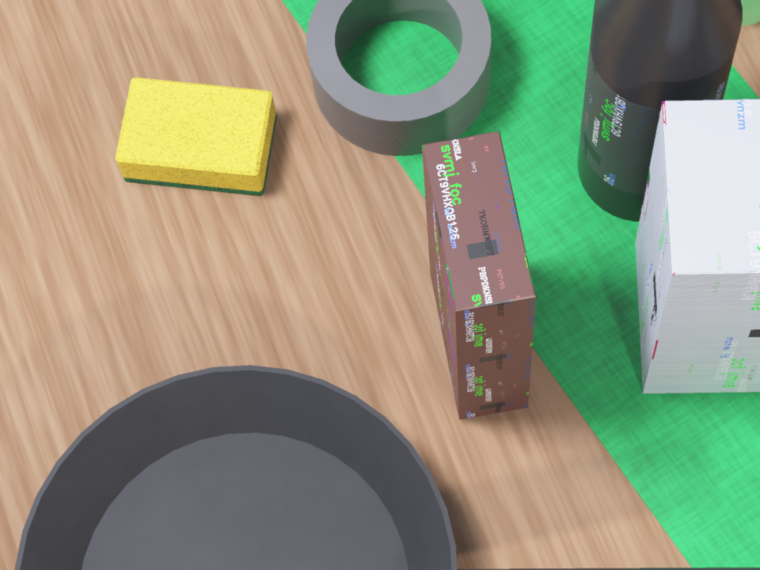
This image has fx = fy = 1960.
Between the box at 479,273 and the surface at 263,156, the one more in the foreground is the box at 479,273.
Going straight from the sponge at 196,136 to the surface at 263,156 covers 41 millimeters.
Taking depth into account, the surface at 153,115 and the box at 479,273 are 292 millimeters apart.
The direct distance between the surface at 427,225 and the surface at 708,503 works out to 223 millimeters.
